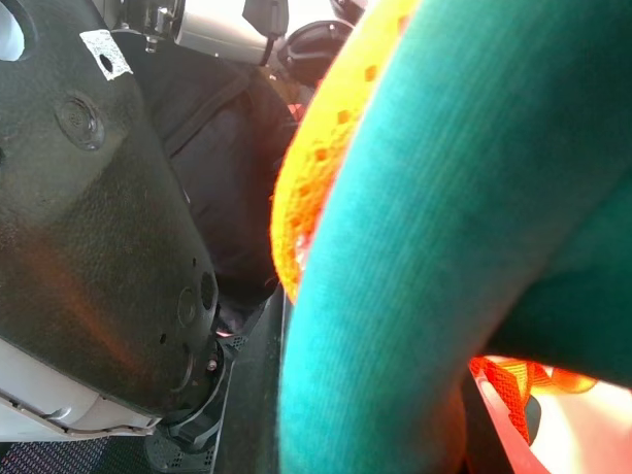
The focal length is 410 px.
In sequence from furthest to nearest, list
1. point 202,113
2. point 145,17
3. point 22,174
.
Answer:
1. point 202,113
2. point 145,17
3. point 22,174

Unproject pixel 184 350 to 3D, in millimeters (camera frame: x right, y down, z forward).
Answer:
(-69, 60, 210)

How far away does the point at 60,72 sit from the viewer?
144 mm

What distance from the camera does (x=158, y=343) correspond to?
188 mm

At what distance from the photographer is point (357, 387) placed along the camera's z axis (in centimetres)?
6.0

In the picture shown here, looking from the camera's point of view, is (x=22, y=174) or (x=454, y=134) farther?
(x=22, y=174)

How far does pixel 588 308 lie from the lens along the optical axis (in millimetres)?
61

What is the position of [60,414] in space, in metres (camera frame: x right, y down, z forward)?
(-0.095, 0.066, 0.147)

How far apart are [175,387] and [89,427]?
4.7 cm

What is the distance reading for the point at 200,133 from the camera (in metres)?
0.492

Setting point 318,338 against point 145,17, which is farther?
point 145,17

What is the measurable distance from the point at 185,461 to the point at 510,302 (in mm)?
241

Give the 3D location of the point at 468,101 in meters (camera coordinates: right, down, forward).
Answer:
(0.019, -0.017, 0.050)

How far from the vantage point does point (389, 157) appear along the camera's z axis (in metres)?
0.055

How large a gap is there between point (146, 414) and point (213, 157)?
373 millimetres

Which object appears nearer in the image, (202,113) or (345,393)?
(345,393)

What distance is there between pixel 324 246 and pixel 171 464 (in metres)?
0.241

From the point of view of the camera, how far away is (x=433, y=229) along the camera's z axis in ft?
0.180

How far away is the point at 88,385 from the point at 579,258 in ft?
0.545

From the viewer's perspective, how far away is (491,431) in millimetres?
75

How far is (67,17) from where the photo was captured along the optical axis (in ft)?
0.514

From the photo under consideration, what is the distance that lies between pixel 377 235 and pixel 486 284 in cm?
1.8

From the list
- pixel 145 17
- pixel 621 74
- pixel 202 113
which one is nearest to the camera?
pixel 621 74
